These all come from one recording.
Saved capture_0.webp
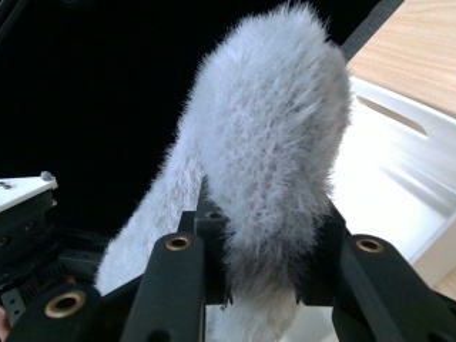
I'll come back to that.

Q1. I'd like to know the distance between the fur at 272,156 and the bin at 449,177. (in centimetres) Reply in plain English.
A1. Around 24.0 centimetres, point to point.

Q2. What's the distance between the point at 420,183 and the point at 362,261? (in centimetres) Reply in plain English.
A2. They're about 24.8 centimetres apart.

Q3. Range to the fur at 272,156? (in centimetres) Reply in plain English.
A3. Roughly 7.9 centimetres.

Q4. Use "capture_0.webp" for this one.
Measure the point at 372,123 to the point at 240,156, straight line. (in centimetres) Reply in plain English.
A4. About 25.1 centimetres apart.

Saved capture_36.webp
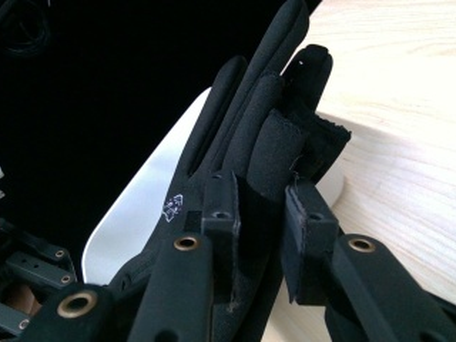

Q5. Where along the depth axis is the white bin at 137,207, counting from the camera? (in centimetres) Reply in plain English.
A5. About 40.1 centimetres from the camera.

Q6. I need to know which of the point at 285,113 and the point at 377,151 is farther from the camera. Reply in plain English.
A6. The point at 377,151 is deeper.

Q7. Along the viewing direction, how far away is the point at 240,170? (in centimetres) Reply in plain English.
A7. Roughly 9.9 centimetres from the viewpoint.

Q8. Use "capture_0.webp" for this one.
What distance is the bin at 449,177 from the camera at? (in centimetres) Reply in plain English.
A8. The camera is 25.1 centimetres from the bin at 449,177.

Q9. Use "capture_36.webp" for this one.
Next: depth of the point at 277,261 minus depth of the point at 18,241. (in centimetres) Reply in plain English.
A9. -11.2 centimetres.

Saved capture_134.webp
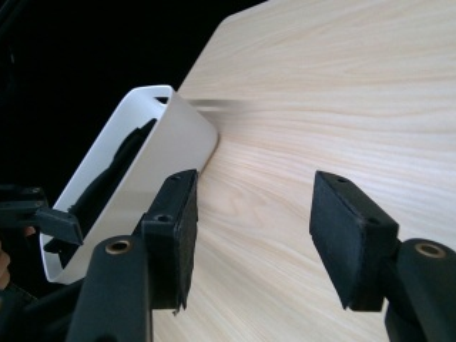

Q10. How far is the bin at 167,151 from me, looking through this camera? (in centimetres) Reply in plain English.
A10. Looks like 37.4 centimetres.

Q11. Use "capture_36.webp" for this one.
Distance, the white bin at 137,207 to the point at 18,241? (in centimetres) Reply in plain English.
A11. It's about 19.4 centimetres.

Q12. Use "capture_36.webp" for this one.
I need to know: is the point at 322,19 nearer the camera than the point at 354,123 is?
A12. No.

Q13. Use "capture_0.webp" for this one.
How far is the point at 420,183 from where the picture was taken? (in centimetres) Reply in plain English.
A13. That's 27.1 centimetres.

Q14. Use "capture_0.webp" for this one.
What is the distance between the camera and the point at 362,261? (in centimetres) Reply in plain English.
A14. Roughly 6.7 centimetres from the viewpoint.

